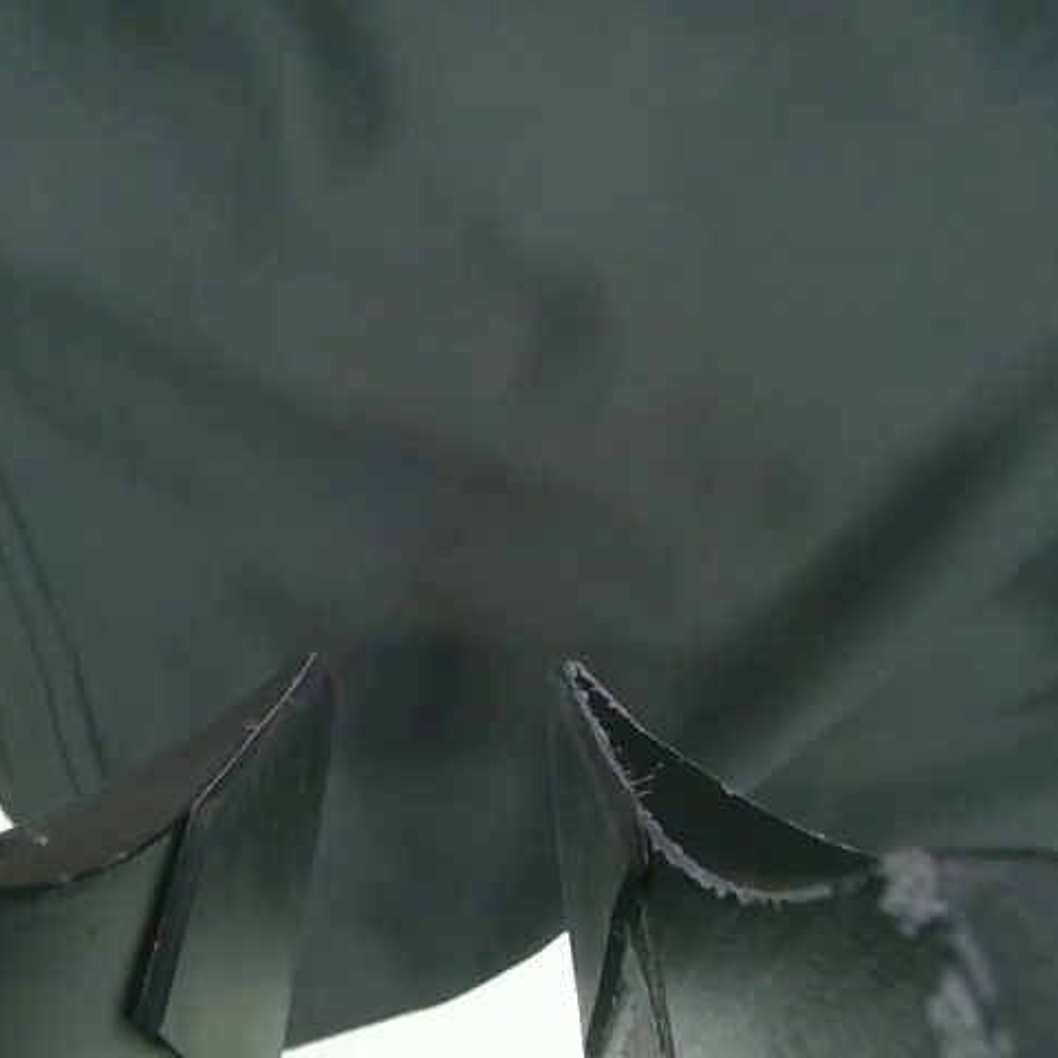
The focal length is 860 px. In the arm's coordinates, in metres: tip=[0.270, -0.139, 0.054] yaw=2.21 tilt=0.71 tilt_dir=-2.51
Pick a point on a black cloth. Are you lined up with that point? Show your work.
Black cloth: at (708, 351)
Where the gripper would land if lowered vertically: (445, 622)
Error right in the picture ≈ 0.056 m
Error up in the picture ≈ 0.058 m
Picture right, in the arm's axes = (cos(yaw), sin(yaw)) = (cos(2.21), sin(2.21)) = (-0.597, 0.803)
Picture up, in the arm's axes = (-sin(yaw), cos(yaw)) = (-0.803, -0.597)
Move = error right * picture right + error up * picture up = 0.056 * (-0.597, 0.803) + 0.058 * (-0.803, -0.597) = (-0.080, 0.010) m
Goal = tip + move = (0.270, -0.139) + (-0.080, 0.010) = (0.190, -0.129) m
Length of the move = sqrt((-0.080)^2 + 0.010^2) = 0.081 m
Lined up (within 0.02 m)? 0.081 >= 0.02, so no
